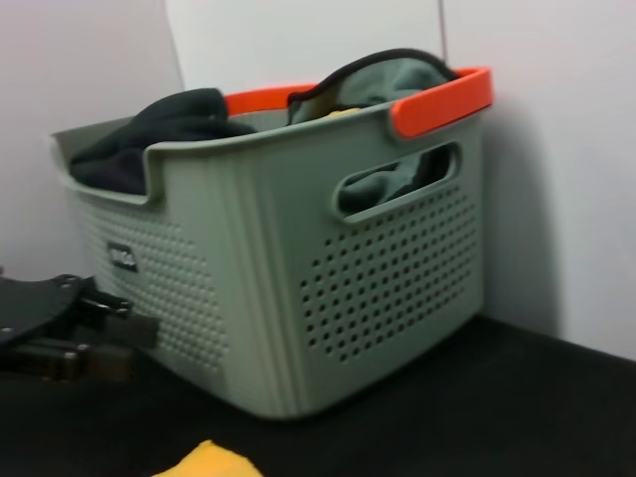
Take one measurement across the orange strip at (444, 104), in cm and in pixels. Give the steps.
Real size ≈ 2.7 cm
Edge pixels: (436, 86), (452, 122)
Size in pixels = √((452 - 436)² + (122 - 86)²) = 39 px
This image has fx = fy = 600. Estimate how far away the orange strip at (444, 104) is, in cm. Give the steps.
Distance from the camera = focal length · real size / size in pixels = 600 · 2.7 / 39 = 41.5 cm
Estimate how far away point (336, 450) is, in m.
0.371
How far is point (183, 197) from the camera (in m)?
0.360
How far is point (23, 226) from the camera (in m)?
0.696
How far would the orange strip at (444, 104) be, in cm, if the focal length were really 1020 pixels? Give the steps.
Distance from the camera = focal length · real size / size in pixels = 1020 · 2.7 / 39 = 70.6 cm
